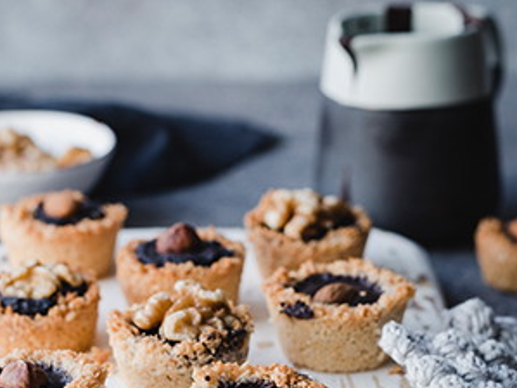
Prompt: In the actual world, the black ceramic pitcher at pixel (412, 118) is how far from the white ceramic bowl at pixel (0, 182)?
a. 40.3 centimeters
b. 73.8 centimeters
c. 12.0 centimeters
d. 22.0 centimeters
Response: d

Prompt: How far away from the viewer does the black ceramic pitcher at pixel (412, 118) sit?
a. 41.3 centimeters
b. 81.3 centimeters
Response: b

